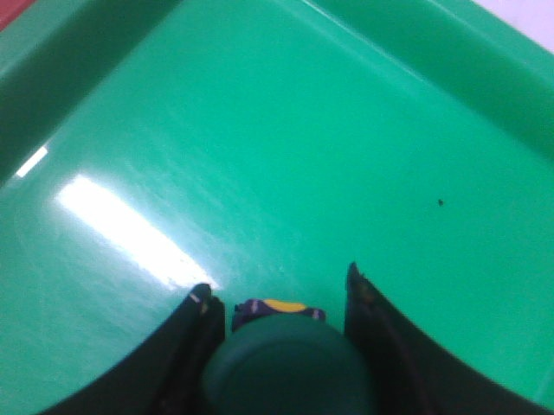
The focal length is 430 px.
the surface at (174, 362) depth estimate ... 8 centimetres
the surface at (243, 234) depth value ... 17 centimetres
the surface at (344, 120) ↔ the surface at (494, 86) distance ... 7 centimetres
